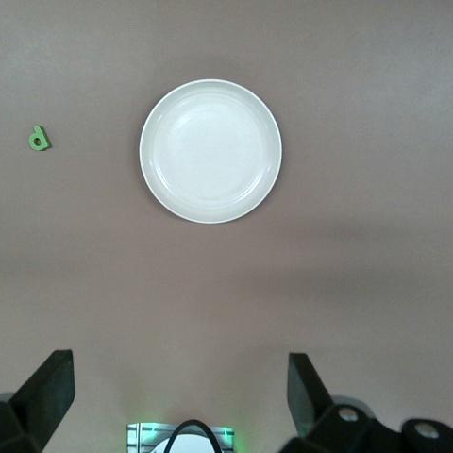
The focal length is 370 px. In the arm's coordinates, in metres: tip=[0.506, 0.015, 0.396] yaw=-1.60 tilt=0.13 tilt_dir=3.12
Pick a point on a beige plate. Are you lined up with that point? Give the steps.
Beige plate: pixel (211, 150)
Where the gripper would land: (197, 203)
Gap right in the image ~ 0.022 m
Gap up in the image ~ 0.077 m
Image right, in the arm's axes = (cos(yaw), sin(yaw)) = (cos(-1.60), sin(-1.60)) = (-0.029, -1.000)
Image up, in the arm's axes = (-sin(yaw), cos(yaw)) = (1.000, -0.029)
Move = gap right * image right + gap up * image up = 0.022 * (-0.029, -1.000) + 0.077 * (1.000, -0.029) = (0.076, -0.024) m
Goal = tip + move = (0.506, 0.015) + (0.076, -0.024) = (0.582, -0.009) m
Distance to move = sqrt(0.076**2 + (-0.024)**2) = 0.080 m
Lined up (within 0.02 m)? 0.080 >= 0.02, so no
